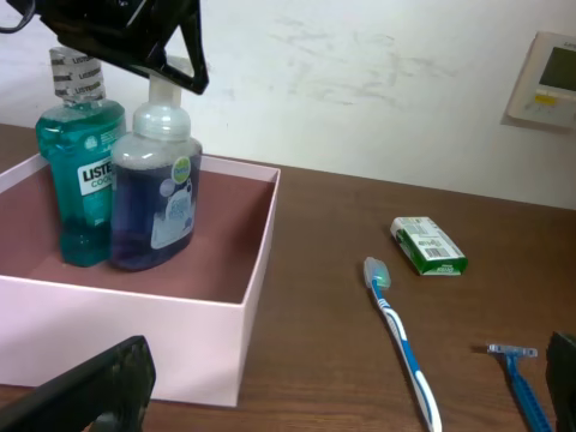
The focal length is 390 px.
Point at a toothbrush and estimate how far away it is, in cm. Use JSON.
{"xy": [376, 271], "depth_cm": 39.3}
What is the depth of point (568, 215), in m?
0.686
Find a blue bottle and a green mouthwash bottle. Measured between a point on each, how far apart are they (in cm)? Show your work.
Blue bottle: at (157, 154), depth ≈ 29.7 cm
Green mouthwash bottle: at (81, 126), depth ≈ 28.5 cm
Offset across the image ≈ 5.5 cm
Depth offset = 29.7 - 28.5 = 1.2 cm
Straight-line distance = sqrt(offset across the image^2 + depth offset^2) = sqrt(5.5^2 + 1.2^2) = 5.6 cm
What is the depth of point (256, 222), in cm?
39.7
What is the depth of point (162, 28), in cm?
24.2
